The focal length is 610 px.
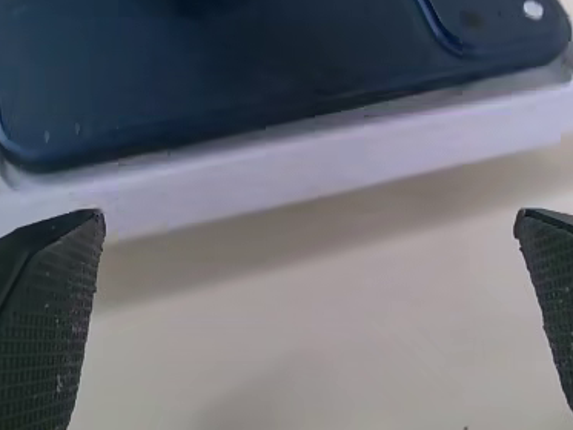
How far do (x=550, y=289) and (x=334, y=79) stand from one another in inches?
3.09

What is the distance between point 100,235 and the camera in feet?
0.319

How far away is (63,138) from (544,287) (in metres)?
0.104

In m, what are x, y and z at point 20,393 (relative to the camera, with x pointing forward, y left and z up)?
(0.067, 0.030, -0.020)

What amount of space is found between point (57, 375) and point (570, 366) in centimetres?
7.1

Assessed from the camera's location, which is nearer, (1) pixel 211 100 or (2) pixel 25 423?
(2) pixel 25 423

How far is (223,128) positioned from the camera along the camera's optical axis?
145mm

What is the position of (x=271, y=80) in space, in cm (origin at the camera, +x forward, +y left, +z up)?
(14.9, 0.4, 3.3)

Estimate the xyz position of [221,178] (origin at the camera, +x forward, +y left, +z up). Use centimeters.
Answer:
(14.7, 1.6, 0.9)

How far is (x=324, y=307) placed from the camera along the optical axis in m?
0.163

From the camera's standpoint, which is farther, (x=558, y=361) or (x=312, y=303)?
(x=312, y=303)

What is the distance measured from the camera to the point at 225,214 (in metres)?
0.155

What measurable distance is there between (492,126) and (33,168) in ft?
0.402

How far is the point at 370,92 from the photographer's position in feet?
0.502

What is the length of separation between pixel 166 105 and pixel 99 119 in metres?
0.016

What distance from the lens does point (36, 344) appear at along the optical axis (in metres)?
0.071

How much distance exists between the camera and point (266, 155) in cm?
14.7

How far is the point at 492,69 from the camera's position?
0.165 m

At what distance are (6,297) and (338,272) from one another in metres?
0.114

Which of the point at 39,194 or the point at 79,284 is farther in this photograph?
the point at 39,194

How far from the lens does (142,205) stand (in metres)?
0.144
